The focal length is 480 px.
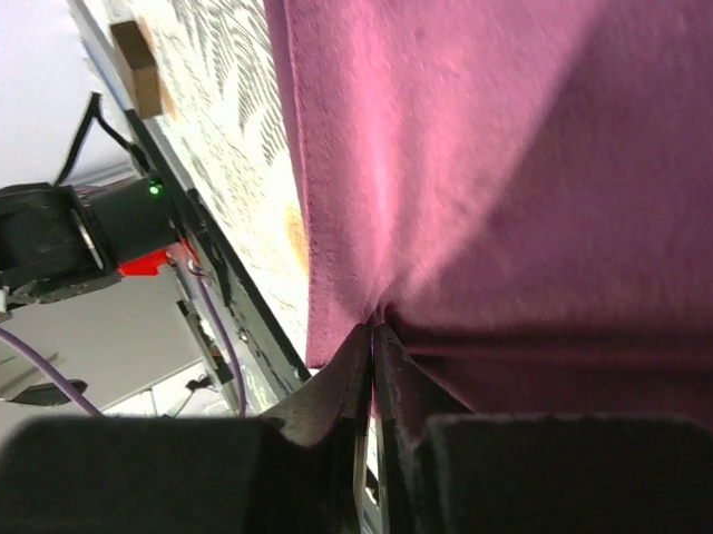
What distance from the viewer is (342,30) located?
107 millimetres

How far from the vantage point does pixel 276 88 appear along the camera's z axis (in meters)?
0.15

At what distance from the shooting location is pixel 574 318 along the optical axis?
0.297ft

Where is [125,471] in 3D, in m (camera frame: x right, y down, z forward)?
(-0.015, 0.014, 0.032)

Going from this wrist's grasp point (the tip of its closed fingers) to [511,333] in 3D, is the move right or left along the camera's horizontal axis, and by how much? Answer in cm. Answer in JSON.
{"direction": "right", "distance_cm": 3.0}

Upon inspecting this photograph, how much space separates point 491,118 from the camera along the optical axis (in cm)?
8.8

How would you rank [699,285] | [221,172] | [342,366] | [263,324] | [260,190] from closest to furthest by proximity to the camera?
[699,285]
[342,366]
[260,190]
[221,172]
[263,324]

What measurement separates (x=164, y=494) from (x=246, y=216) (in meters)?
0.23

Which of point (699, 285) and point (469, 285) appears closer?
point (699, 285)

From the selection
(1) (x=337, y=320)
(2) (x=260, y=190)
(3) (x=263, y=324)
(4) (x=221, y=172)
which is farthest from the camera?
(3) (x=263, y=324)

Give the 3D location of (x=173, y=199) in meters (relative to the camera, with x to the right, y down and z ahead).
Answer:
(-0.152, -0.056, 0.406)

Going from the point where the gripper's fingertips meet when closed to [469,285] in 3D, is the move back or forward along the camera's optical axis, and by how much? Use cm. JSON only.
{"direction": "back", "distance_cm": 3.6}

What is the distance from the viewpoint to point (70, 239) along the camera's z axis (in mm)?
371

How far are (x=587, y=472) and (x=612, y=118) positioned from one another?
0.188ft

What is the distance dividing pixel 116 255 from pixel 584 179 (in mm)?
395

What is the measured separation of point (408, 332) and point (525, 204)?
0.06 metres

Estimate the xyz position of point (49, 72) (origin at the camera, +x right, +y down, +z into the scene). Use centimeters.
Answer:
(-37.2, -23.6, 59.6)

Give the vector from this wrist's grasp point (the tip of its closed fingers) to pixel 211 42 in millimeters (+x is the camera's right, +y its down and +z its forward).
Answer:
(-59, -103, 32)

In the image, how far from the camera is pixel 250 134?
188 millimetres

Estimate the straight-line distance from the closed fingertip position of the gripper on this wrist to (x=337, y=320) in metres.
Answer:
0.02

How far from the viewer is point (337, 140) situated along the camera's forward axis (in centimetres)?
13.0

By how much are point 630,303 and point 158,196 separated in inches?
15.64

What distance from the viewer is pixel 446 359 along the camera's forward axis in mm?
130

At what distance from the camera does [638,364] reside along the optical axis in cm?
8.2

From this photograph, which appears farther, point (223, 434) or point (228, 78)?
point (228, 78)

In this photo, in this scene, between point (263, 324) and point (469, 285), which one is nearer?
point (469, 285)

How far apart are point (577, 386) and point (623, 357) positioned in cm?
1.4
